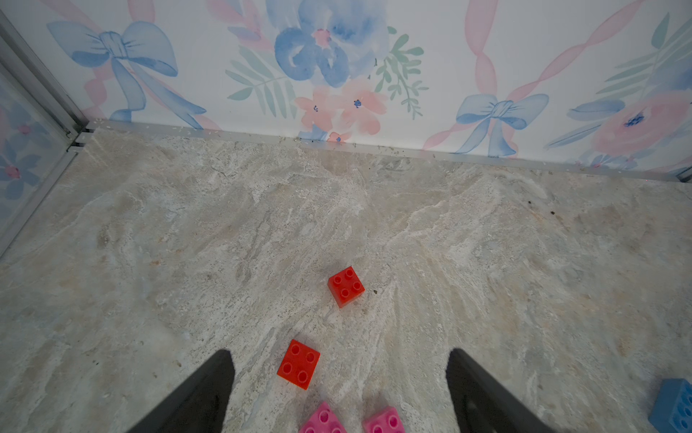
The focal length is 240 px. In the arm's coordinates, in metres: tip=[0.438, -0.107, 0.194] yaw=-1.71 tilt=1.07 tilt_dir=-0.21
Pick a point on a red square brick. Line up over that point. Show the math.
Red square brick: at (299, 364)
Spot straight below the gripper: (318, 380)
Gap right in the picture: about -0.020 m
Gap up in the picture: about 0.012 m
Picture right, in the arm's axes = (cos(yaw), sin(yaw)) = (cos(-1.71), sin(-1.71)) = (-0.139, -0.990)
Picture up, in the arm's axes = (-sin(yaw), cos(yaw)) = (0.990, -0.139)
Move = gap right * picture right + gap up * picture up = -0.020 * (-0.139, -0.990) + 0.012 * (0.990, -0.139) = (0.015, 0.018) m
Target = tip + move = (0.438, -0.107) + (0.015, 0.018) = (0.453, -0.089) m
Length of the move = sqrt(0.015^2 + 0.018^2) = 0.023 m
Lined up before moving (within 0.02 m)? 0.023 >= 0.02, so no
